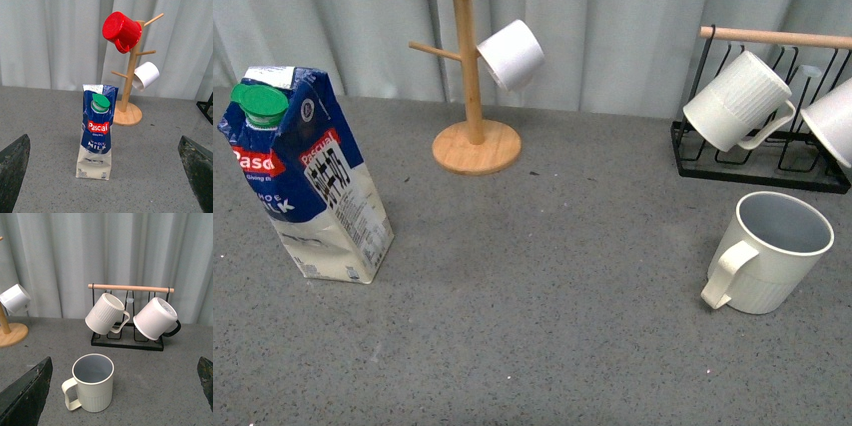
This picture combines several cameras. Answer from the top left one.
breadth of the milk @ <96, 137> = 5.3 cm
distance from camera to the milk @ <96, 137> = 29.8 cm
